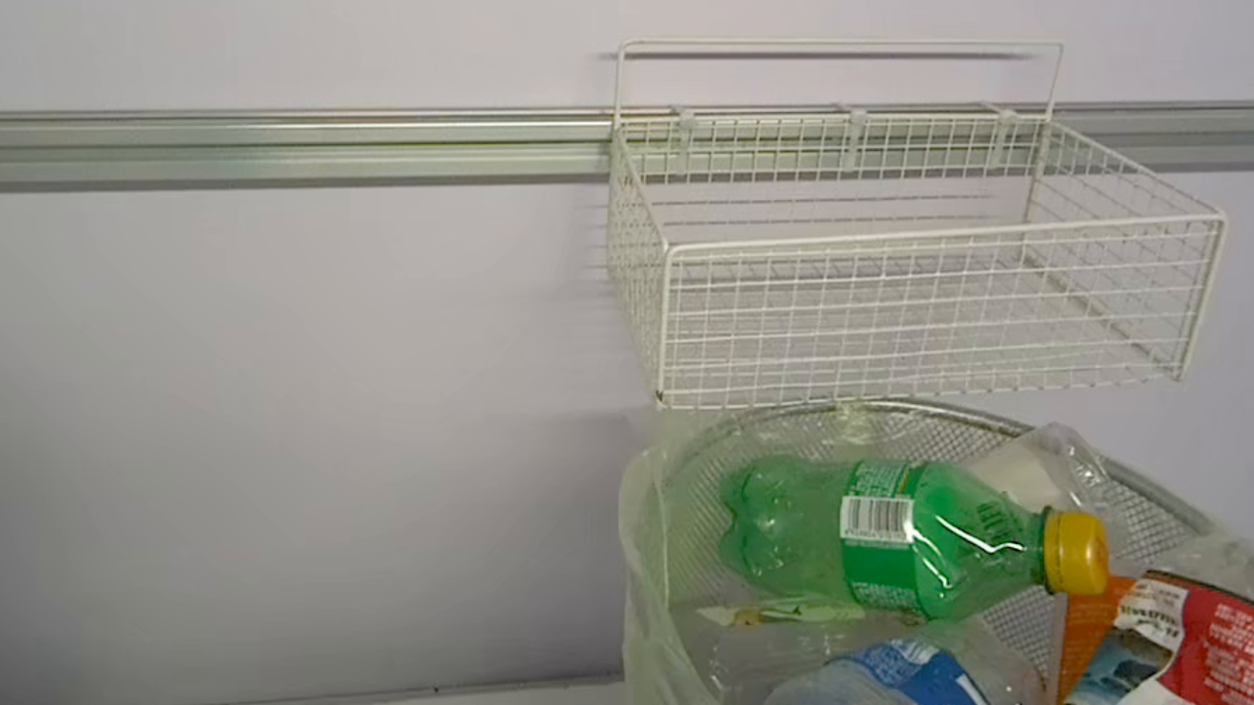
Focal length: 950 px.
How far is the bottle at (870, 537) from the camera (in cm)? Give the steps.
Actual span: about 15.7 cm
Edges: (731, 531), (1105, 549)
Span in the image = sqrt((1105 - 731)^2 + (549 - 531)^2) = 374 px
Distance from the camera = focal length * actual span / span in the image = 950 * 15.7 / 374 = 39.9 cm
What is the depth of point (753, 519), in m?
0.455
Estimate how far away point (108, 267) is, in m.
0.560
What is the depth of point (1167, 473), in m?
0.711
